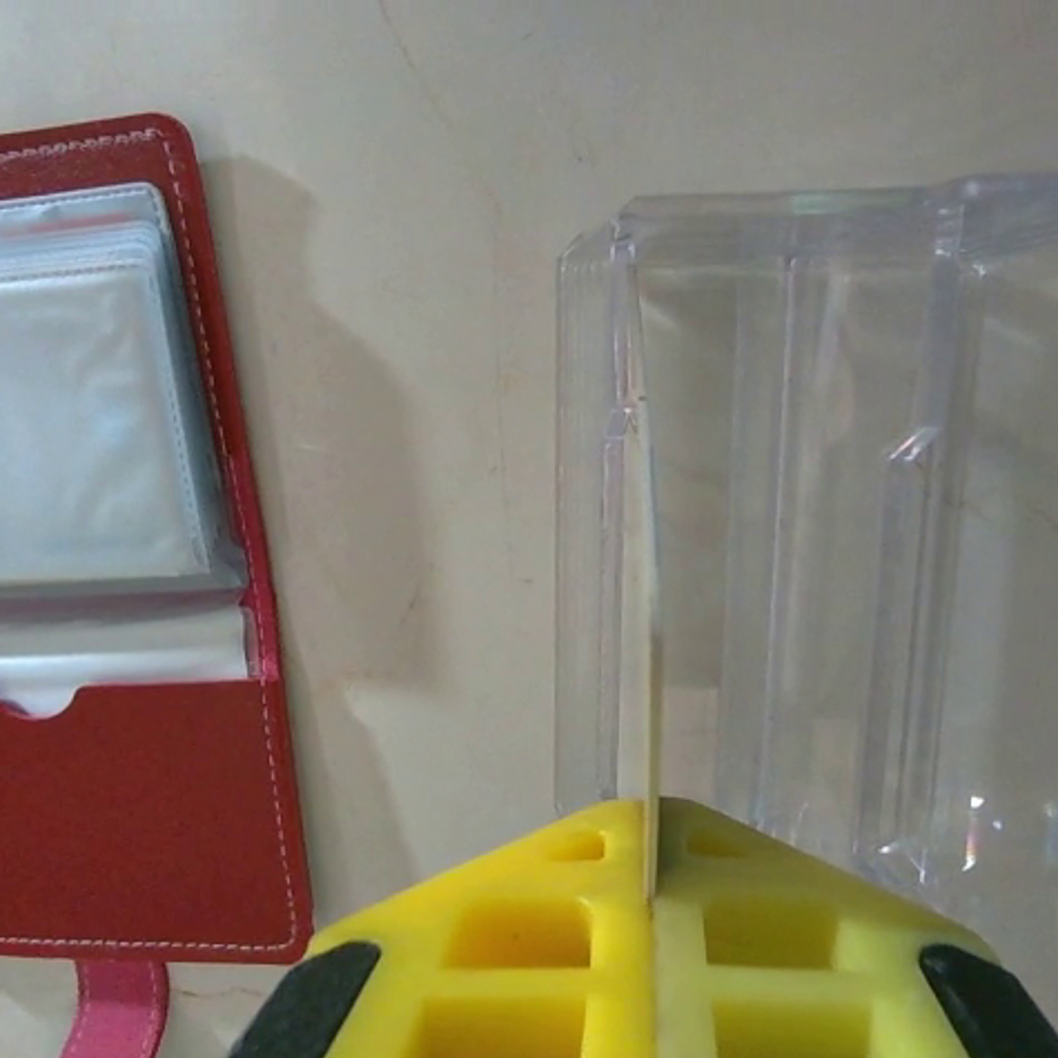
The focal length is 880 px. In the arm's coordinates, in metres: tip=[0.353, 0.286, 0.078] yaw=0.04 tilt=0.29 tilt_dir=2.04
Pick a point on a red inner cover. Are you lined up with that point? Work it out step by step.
Red inner cover: at (123, 825)
Spot straight below the gripper: (690, 657)
Offset right in the picture ≈ -0.113 m
Offset up in the picture ≈ -0.040 m
Picture right, in the arm's axes = (cos(yaw), sin(yaw)) = (cos(0.04), sin(0.04)) = (0.999, 0.040)
Picture up, in the arm's axes = (-sin(yaw), cos(yaw)) = (-0.040, 0.999)
Move = offset right × picture right + offset up × picture up = -0.113 × (0.999, 0.040) + (-0.040) × (-0.040, 0.999) = (-0.111, -0.044) m
New position = tip + move = (0.353, 0.286) + (-0.111, -0.044) = (0.242, 0.242) m
Distance to move = √((-0.111)² + (-0.044)²) = 0.119 m
Lined up (within 0.02 m)? 0.119 ≥ 0.02, so no
